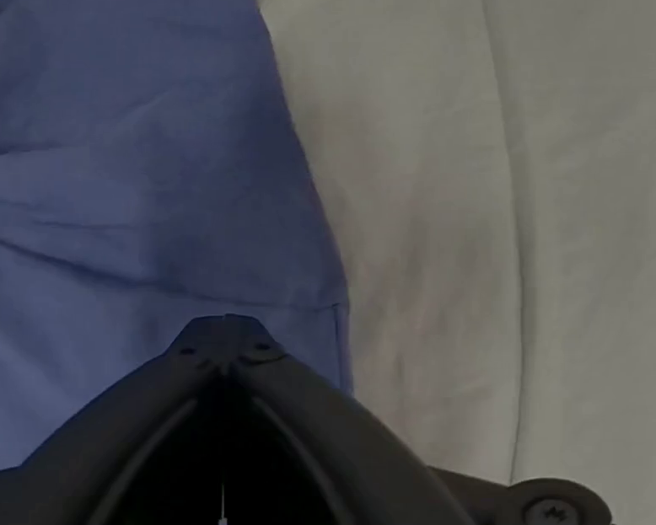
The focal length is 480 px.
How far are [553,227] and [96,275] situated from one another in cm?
17.0

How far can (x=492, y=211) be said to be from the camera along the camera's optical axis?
0.178 meters

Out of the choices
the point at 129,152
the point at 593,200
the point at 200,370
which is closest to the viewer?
the point at 200,370

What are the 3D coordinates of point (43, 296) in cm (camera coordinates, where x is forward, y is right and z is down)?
(15.1, -9.8, 1.7)

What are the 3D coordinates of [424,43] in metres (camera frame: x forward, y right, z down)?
(0.191, 0.045, -0.091)

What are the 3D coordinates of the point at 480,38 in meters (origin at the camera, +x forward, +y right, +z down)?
(0.195, 0.073, -0.095)

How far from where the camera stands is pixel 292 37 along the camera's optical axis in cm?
18.4

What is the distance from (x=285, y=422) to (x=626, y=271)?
164 mm

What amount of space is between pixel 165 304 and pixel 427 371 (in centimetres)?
9.0

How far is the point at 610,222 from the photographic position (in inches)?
7.22

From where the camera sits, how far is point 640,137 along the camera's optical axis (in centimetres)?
19.5

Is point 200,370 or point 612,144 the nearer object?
point 200,370

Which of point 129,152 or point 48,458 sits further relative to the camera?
point 129,152

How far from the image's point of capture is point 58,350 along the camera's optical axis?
149 mm

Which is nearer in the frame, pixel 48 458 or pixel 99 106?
pixel 48 458

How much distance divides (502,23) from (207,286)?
17.5 centimetres

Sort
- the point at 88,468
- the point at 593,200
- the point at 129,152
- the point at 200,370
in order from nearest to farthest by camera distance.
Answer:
1. the point at 88,468
2. the point at 200,370
3. the point at 129,152
4. the point at 593,200

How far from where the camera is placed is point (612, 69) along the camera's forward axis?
0.201 metres

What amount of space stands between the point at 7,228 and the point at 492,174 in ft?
0.610

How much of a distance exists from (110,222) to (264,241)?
0.054m

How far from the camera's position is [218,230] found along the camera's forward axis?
6.25 inches

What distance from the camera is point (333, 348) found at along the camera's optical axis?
160 millimetres

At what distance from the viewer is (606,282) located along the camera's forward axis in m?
0.178
